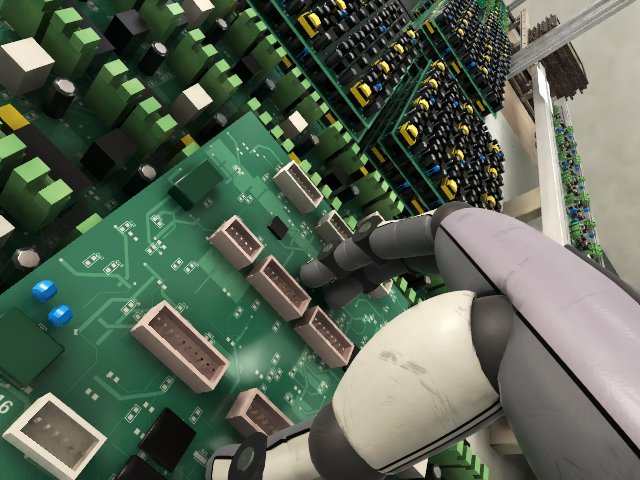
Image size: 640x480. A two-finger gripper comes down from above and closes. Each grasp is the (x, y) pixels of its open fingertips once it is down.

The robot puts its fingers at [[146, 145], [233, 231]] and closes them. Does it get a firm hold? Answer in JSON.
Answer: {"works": false, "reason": "blocked"}

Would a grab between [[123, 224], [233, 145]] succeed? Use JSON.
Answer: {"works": true}

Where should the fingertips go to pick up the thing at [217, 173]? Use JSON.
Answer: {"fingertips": [[114, 193], [251, 183]]}

